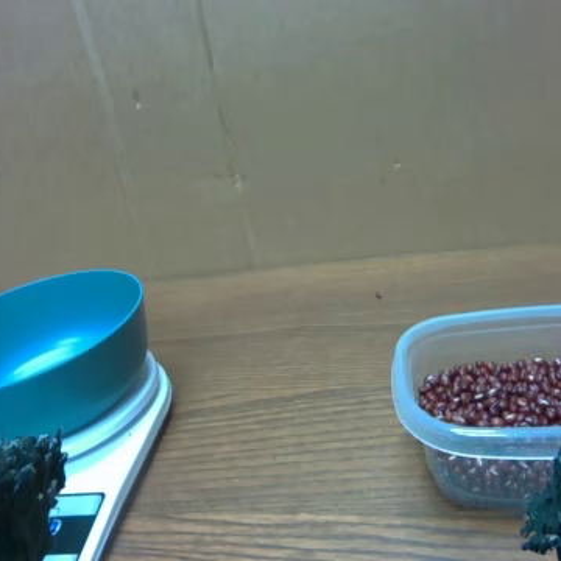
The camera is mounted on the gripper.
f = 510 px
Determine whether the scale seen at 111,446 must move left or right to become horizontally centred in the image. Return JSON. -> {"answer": "right"}
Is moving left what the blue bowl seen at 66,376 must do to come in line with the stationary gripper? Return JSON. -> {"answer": false}
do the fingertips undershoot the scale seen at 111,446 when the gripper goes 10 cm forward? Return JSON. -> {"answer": true}
